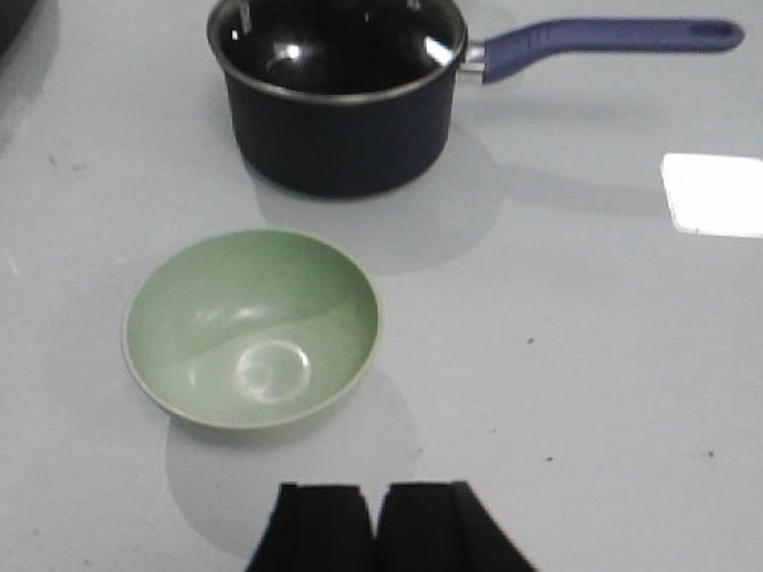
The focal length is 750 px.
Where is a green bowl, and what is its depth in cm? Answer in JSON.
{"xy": [251, 331], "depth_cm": 46.3}
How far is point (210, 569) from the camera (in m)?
0.373
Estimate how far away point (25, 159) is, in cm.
55.1
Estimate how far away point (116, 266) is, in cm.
49.2
